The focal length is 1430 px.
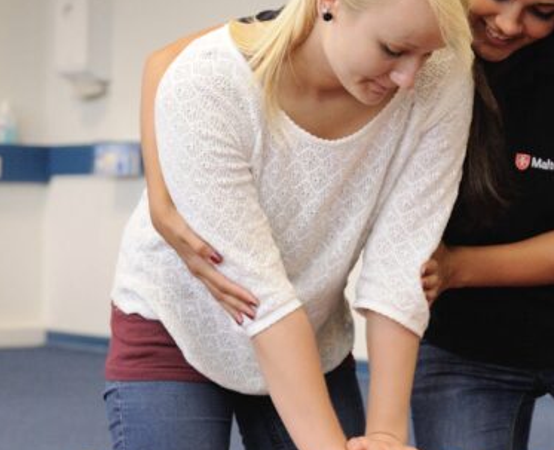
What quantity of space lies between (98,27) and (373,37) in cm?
487

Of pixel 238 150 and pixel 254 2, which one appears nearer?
pixel 238 150

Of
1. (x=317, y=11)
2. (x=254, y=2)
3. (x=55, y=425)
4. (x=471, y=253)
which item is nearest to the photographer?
(x=317, y=11)

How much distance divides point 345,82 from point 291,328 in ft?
1.05

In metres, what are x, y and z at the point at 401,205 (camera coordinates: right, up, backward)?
(0.17, 0.03, -1.92)

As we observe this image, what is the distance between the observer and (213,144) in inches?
71.3

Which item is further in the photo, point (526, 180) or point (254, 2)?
point (254, 2)

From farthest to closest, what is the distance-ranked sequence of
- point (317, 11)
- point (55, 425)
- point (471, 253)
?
point (55, 425) > point (471, 253) > point (317, 11)

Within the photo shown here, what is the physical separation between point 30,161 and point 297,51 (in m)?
4.97

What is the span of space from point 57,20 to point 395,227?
4.89 metres

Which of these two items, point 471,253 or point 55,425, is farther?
point 55,425

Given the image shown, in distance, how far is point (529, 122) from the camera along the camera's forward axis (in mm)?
2152

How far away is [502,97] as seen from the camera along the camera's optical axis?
215 centimetres

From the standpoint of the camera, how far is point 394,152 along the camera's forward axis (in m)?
1.91

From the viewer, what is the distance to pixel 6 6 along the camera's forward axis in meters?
6.67

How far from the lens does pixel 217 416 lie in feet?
6.84

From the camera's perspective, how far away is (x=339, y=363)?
2143mm

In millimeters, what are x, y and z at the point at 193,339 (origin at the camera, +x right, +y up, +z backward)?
(-116, -159, -2007)

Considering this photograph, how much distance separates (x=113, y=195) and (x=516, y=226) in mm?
4287

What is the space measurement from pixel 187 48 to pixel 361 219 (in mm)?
325

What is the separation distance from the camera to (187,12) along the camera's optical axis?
6081 mm

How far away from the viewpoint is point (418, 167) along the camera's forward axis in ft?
6.28

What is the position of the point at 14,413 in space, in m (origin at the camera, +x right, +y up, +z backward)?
(-0.80, -0.58, -4.45)
